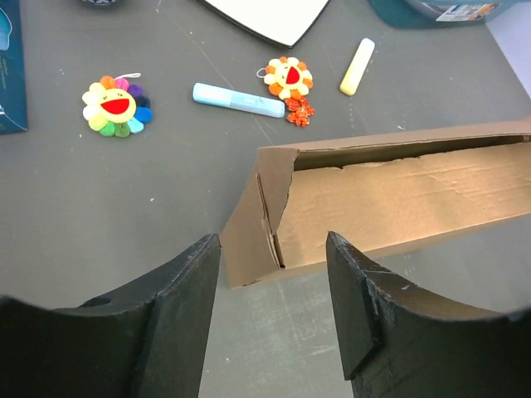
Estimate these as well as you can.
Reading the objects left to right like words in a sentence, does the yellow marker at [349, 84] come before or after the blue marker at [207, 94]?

after

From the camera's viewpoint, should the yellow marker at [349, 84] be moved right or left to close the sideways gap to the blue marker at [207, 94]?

left

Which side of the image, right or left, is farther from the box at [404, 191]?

left

